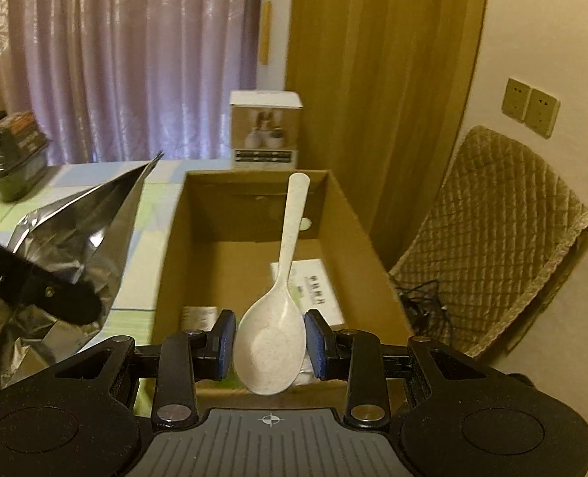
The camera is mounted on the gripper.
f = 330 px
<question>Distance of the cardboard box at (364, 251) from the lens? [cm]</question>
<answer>35.4 cm</answer>
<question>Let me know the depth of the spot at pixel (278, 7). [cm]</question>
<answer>72.2 cm</answer>
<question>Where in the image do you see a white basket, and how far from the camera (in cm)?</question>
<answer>no white basket in this image</answer>
